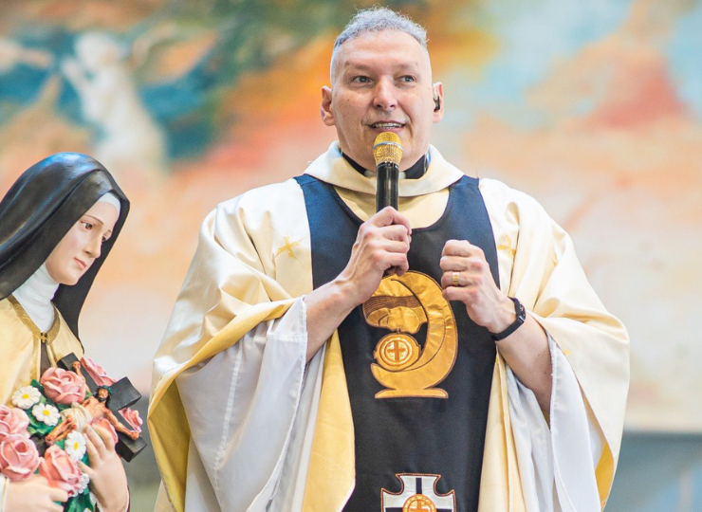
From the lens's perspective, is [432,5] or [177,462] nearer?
[177,462]

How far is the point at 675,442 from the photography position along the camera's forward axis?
1080 centimetres

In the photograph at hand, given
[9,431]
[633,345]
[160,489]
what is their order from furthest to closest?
[633,345] → [160,489] → [9,431]

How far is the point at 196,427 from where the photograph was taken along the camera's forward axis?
632 centimetres

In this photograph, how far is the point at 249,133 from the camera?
12.3 m

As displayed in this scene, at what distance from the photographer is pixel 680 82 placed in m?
12.0

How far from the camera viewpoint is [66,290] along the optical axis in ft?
22.0

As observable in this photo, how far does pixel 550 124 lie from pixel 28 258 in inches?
244

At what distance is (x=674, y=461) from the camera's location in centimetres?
1063

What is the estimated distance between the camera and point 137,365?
37.5 ft

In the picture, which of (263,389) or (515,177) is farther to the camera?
(515,177)

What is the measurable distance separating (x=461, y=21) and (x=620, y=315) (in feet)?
7.23

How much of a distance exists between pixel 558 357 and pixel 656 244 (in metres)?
5.47

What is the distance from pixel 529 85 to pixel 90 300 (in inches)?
113

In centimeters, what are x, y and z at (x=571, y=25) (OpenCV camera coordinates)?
(131, -138, 1228)

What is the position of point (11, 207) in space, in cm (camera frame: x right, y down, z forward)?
(-105, -15, 639)

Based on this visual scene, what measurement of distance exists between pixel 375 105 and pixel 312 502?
1438 mm

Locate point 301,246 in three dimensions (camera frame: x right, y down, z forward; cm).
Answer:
(-17, -3, 687)

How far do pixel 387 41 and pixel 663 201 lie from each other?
5003mm

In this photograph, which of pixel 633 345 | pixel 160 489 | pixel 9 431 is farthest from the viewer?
pixel 633 345

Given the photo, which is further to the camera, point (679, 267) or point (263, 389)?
point (679, 267)

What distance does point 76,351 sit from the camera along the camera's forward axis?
658 centimetres

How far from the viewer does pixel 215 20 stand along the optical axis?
1255cm
